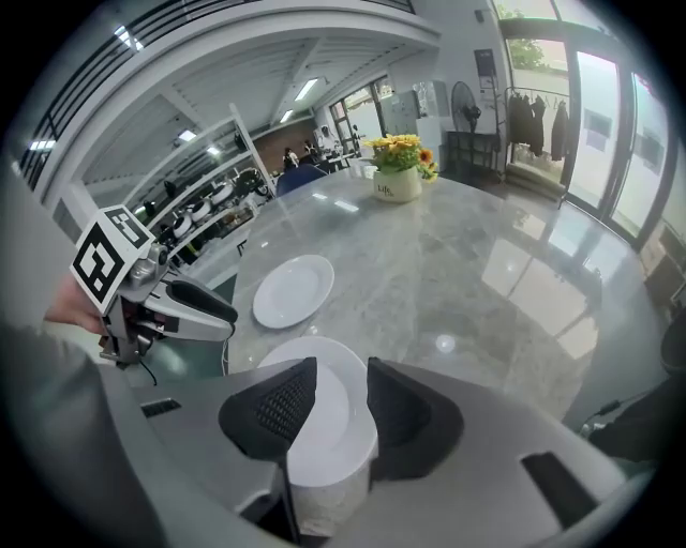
Operator: The larger plate at column 294, row 288 from the smaller plate at column 321, row 419, distance in centimetres? Roughly is fine.
Robot: 20
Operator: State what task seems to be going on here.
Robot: Handling plates with grippers
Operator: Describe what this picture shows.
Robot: A fisheye view from a gripper shows a shiny marble-like table with white dishes and a pot of yellow and orange flowers, with a second gripper at the left and a large bright room behind.
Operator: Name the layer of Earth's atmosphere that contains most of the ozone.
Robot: The stratosphere
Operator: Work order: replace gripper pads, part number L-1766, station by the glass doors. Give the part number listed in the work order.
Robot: L-1766
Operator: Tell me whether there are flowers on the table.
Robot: Yes, there are flowers on the table.
